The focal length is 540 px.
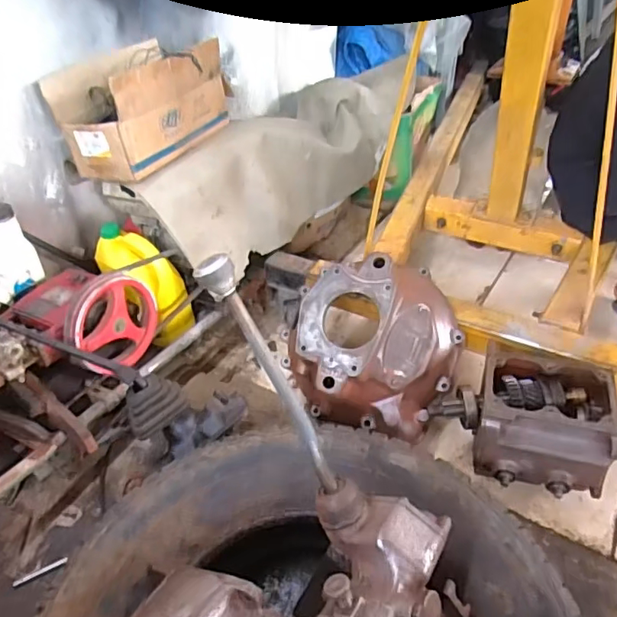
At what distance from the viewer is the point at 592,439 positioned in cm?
83.8

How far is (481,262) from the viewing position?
1497mm

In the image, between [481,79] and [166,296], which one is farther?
[481,79]

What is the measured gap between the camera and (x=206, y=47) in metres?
1.199

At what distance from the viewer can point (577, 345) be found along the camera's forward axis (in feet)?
3.411

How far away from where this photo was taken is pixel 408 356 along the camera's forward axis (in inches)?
38.78

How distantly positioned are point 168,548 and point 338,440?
0.951ft

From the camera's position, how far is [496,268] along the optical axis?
1.479 m

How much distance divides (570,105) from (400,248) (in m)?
0.478

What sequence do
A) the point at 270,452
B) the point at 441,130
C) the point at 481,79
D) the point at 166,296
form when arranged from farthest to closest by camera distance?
the point at 481,79, the point at 441,130, the point at 166,296, the point at 270,452

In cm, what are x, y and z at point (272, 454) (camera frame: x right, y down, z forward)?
(-5.6, 22.4, 83.1)

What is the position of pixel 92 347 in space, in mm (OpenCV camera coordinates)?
(-394, 70, 990)

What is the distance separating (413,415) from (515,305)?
51.8 cm

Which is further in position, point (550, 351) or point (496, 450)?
point (550, 351)

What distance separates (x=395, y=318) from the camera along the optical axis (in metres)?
0.988

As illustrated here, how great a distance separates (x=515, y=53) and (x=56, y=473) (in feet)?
3.831

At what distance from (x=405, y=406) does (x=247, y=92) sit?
1.079 m

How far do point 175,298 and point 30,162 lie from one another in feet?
1.313

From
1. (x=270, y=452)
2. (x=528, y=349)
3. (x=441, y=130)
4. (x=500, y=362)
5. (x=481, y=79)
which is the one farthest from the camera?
(x=481, y=79)

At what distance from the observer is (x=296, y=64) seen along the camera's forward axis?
6.185 ft

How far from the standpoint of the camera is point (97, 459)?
103.4cm

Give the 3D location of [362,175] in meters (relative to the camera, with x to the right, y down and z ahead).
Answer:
(0.151, -0.375, 1.524)

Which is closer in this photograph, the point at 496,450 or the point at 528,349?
the point at 496,450
